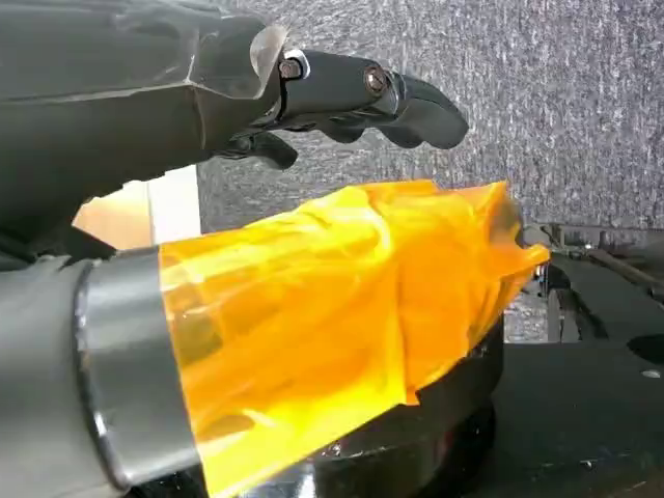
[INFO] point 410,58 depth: 27.3 inches.
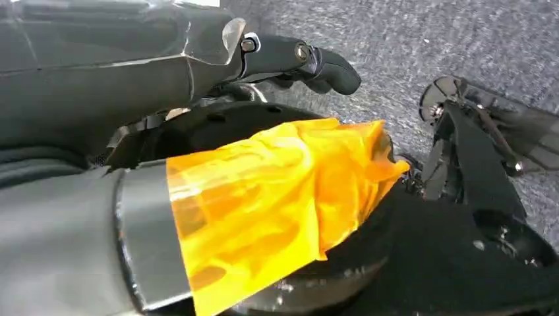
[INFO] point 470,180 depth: 10.6 inches.
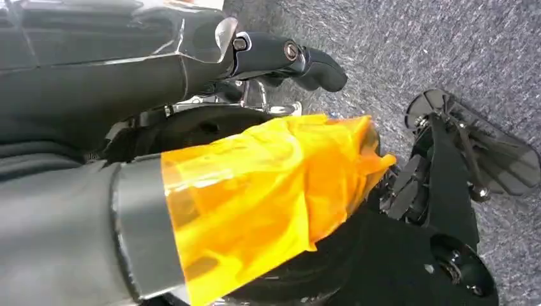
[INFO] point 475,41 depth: 18.9 inches.
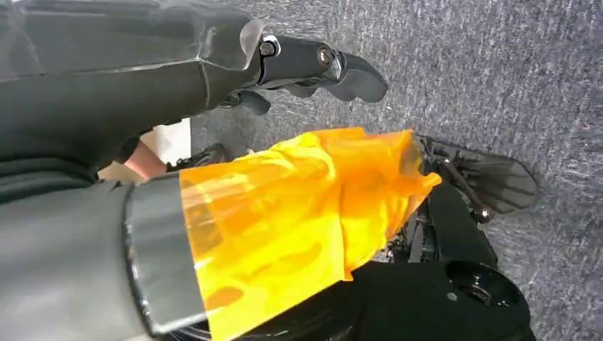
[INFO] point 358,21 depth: 25.3 inches.
